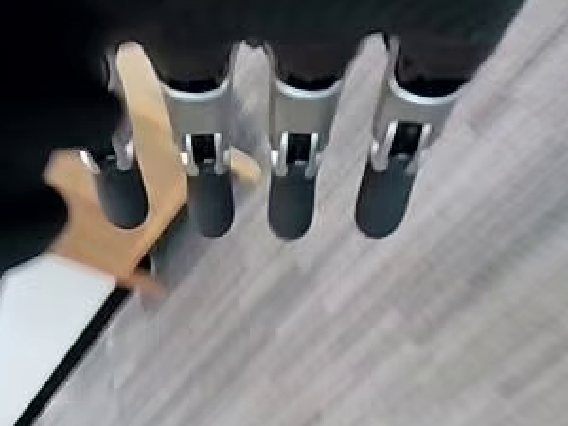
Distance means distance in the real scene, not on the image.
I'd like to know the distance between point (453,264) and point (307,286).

Roughly 24.0 centimetres

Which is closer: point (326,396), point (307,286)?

Point (326,396)

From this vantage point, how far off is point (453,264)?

Roughly 75.7 centimetres

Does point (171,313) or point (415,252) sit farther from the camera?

Point (171,313)

